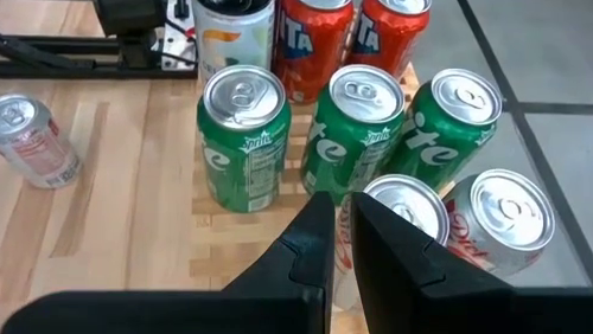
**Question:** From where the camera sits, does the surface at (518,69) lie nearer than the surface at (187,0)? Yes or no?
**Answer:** no

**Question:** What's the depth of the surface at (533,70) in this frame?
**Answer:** Relative to the camera, the surface at (533,70) sits at a depth of 2008 mm.

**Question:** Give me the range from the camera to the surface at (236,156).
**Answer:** Along the camera's viewing axis, the surface at (236,156) is 252 mm out.

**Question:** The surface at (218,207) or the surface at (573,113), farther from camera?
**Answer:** From the camera's viewpoint, the farther of the surface at (218,207) and the surface at (573,113) is the surface at (573,113).

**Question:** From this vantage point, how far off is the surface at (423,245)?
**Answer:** Seen from the camera, the surface at (423,245) lies at a depth of 73 mm.

